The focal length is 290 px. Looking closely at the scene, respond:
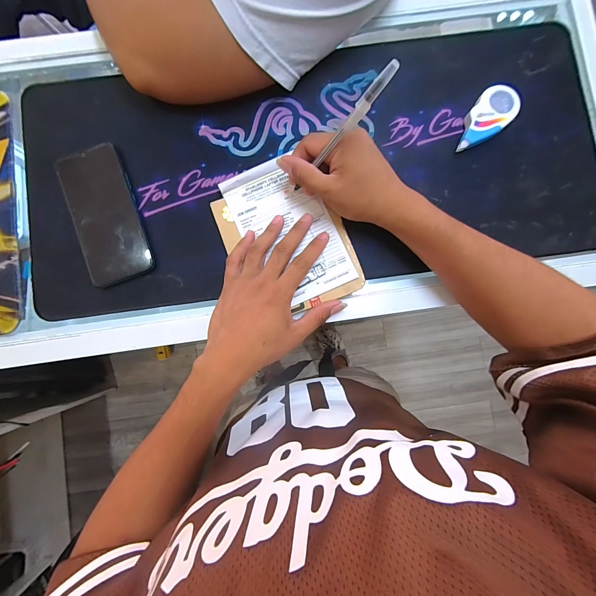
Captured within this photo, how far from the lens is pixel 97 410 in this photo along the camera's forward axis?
134.9 cm

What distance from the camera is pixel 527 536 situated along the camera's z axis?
0.15m

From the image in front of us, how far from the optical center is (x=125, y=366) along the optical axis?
139.0 cm

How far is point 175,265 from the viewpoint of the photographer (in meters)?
0.34

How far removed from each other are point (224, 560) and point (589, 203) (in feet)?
1.67

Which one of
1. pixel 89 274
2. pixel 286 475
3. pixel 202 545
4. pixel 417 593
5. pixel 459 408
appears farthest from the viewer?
pixel 459 408

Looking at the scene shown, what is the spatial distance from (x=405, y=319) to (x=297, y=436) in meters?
1.22

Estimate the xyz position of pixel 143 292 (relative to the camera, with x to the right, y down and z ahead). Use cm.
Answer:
(-18.2, -0.6, 33.7)

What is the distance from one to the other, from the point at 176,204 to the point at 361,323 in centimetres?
116.3

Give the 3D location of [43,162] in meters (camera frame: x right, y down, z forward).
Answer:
(-0.303, -0.161, 0.342)

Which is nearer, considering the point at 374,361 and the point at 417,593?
the point at 417,593

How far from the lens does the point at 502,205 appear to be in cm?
34.4

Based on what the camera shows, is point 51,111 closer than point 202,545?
No

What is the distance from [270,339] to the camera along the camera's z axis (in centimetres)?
29.8

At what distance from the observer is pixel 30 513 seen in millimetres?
1206

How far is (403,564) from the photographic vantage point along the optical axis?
148 mm

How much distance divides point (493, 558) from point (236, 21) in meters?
0.45

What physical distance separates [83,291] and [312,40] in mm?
376

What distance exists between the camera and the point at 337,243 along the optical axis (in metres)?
0.33

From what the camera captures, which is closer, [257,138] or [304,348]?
[257,138]

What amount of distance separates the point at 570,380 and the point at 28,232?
1.870 feet

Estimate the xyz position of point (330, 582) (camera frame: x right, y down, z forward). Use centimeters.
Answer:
(1.7, 14.9, 15.0)

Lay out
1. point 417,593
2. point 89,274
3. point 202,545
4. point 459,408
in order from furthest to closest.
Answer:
point 459,408
point 89,274
point 202,545
point 417,593
